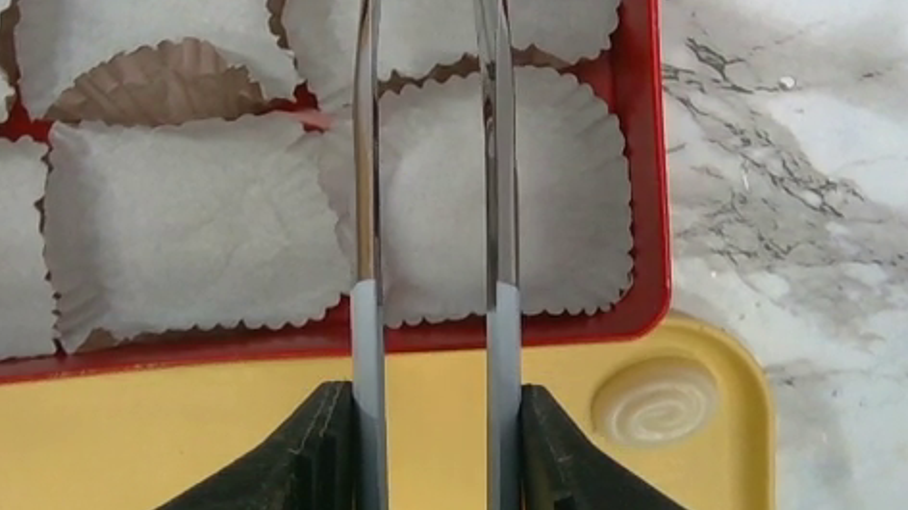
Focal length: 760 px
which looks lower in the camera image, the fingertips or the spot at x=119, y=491 the spot at x=119, y=491
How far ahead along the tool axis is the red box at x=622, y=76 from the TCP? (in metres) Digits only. 0.096
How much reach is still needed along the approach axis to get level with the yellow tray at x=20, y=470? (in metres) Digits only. 0.035
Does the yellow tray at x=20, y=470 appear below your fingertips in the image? yes
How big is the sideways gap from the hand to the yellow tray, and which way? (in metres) left 0.140
